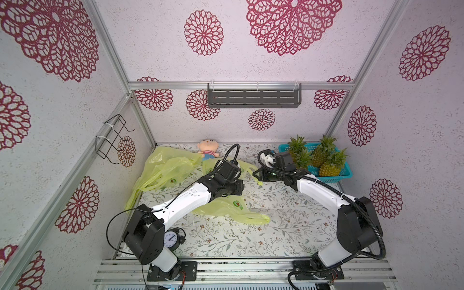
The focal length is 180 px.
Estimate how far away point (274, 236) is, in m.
0.849
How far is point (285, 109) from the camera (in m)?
1.083
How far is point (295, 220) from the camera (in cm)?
90.4
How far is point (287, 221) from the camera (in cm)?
89.7
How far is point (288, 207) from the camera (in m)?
0.945
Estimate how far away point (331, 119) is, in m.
1.138
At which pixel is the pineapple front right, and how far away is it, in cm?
(332, 167), 95.2 cm
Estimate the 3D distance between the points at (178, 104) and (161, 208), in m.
0.747
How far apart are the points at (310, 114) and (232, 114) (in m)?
0.482
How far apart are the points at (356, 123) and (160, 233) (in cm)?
107.7
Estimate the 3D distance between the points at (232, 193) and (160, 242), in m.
0.345
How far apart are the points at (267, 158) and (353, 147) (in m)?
0.546
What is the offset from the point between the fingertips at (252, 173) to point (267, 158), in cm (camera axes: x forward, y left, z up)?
-5.9, -6.3, 7.1
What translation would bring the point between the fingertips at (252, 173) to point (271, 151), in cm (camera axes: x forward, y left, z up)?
-6.3, -7.8, 10.5
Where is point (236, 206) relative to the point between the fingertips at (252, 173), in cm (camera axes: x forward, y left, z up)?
-5.3, 7.8, -14.8
